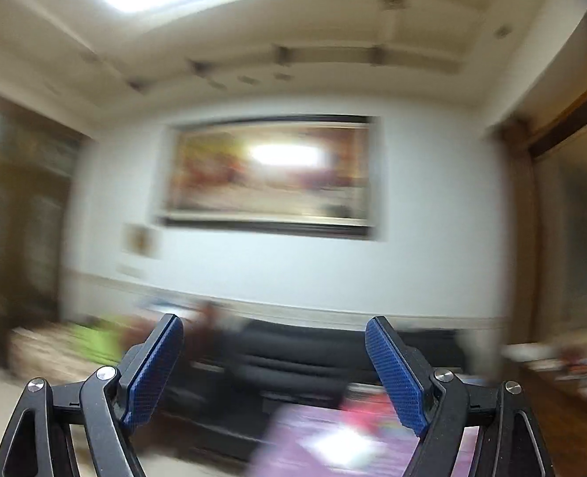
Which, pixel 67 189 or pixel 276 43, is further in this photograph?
pixel 67 189

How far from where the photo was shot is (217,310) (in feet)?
6.546

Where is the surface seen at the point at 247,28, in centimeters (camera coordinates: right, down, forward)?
(-30.6, -158.3, 157.8)

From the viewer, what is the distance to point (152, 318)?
4.343ft

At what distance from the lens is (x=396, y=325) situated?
6.169 ft

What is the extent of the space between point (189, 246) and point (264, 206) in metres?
0.740

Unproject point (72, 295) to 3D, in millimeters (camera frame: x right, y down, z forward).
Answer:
(-2574, 645, 2354)

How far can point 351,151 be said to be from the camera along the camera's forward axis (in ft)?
6.871

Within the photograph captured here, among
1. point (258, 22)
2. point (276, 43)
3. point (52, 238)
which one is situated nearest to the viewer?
point (258, 22)

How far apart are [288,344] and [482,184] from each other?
2041 mm

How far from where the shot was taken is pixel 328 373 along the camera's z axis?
1.646 m

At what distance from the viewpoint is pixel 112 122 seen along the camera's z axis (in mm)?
2597

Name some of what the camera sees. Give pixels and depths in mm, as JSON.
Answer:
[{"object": "purple flowered tablecloth", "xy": [299, 461], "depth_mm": 589}, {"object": "black sofa", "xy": [299, 360], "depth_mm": 1705}, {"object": "framed painting", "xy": [273, 174], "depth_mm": 2170}]

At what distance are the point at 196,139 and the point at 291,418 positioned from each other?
2.371 meters

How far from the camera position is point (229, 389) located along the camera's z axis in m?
1.581

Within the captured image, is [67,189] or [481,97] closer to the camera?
[481,97]

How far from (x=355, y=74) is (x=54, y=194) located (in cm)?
332.4

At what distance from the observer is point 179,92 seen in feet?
7.625
